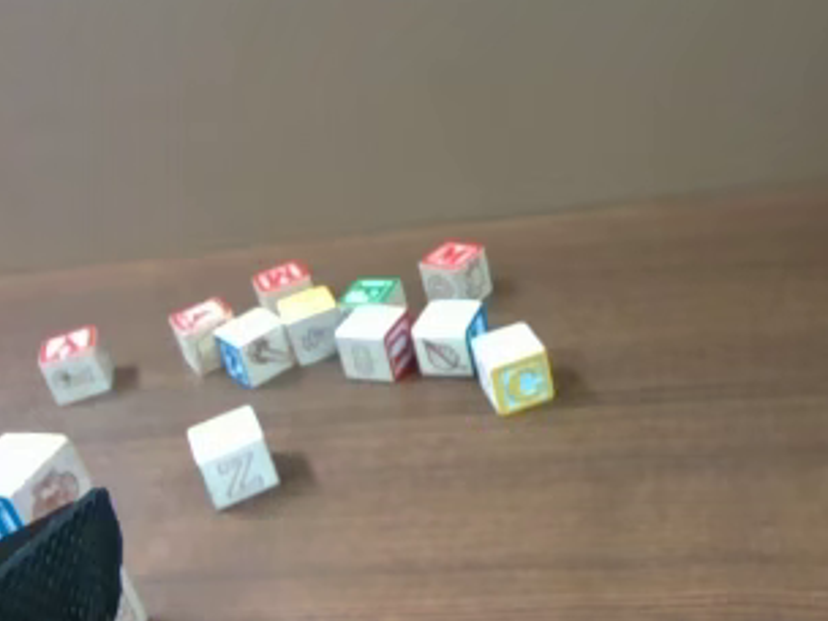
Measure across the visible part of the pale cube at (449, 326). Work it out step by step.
True size ≈ 3.9 cm
Endpoints: (449, 300), (449, 374)
Apparent size = 374 − 300 = 74 px
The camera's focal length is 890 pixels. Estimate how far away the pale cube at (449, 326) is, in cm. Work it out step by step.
Distance from the camera = focal length × true size / apparent size = 890 × 3.9 / 74 = 46.9 cm
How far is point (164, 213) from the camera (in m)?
0.672
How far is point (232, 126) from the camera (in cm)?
63.7
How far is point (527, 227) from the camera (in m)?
0.628
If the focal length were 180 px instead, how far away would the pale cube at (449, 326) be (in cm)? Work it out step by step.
Distance from the camera = focal length × true size / apparent size = 180 × 3.9 / 74 = 9.5 cm
